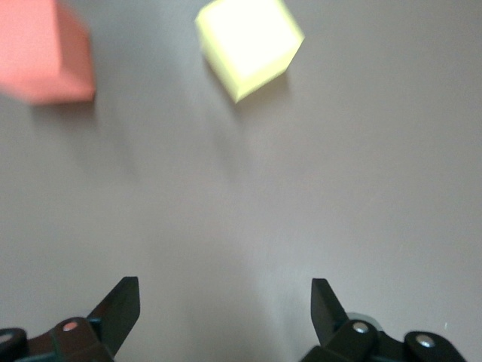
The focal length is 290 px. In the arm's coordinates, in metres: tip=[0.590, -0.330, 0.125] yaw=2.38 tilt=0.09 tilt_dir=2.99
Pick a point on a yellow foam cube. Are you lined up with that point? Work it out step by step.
Yellow foam cube: pixel (250, 38)
Where the gripper would land: (224, 241)
Error right in the picture ≈ 0.024 m
Error up in the picture ≈ 0.173 m
Picture right, in the arm's axes = (cos(yaw), sin(yaw)) = (cos(2.38), sin(2.38)) = (-0.724, 0.690)
Picture up, in the arm's axes = (-sin(yaw), cos(yaw)) = (-0.690, -0.724)
Move = error right × picture right + error up × picture up = 0.024 × (-0.724, 0.690) + 0.173 × (-0.690, -0.724) = (-0.137, -0.109) m
Goal = tip + move = (0.590, -0.330) + (-0.137, -0.109) = (0.453, -0.439) m
Distance to move = √((-0.137)² + (-0.109)²) = 0.175 m
Lined up (within 0.02 m)? 0.175 ≥ 0.02, so no
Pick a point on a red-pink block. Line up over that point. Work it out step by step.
Red-pink block: pixel (46, 62)
Where the gripper would land: (224, 241)
Error right in the picture ≈ -0.131 m
Error up in the picture ≈ 0.154 m
Picture right, in the arm's axes = (cos(yaw), sin(yaw)) = (cos(2.38), sin(2.38)) = (-0.724, 0.690)
Picture up, in the arm's axes = (-sin(yaw), cos(yaw)) = (-0.690, -0.724)
Move = error right × picture right + error up × picture up = -0.131 × (-0.724, 0.690) + 0.154 × (-0.690, -0.724) = (-0.011, -0.202) m
Goal = tip + move = (0.590, -0.330) + (-0.011, -0.202) = (0.579, -0.532) m
Distance to move = √((-0.011)² + (-0.202)²) = 0.202 m
Lined up before the move (within 0.02 m)? 0.202 ≥ 0.02, so no
